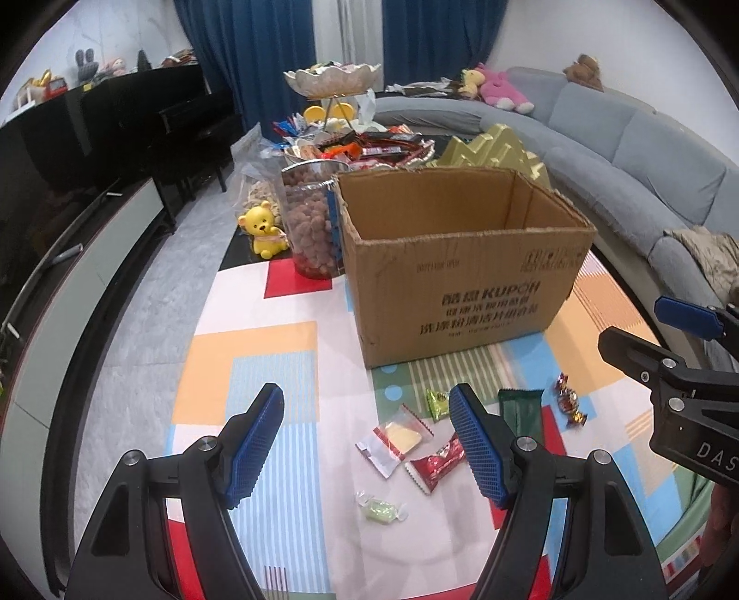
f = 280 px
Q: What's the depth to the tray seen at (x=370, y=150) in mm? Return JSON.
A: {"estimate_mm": 421}
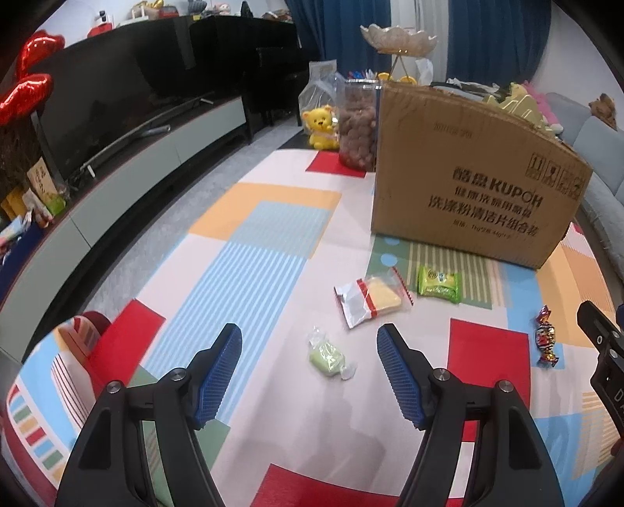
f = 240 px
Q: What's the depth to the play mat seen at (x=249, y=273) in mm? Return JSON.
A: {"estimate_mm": 234}
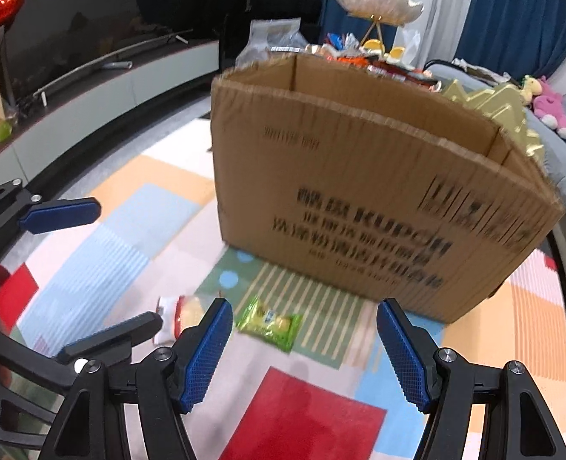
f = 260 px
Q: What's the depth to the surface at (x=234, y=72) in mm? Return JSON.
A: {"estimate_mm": 150}
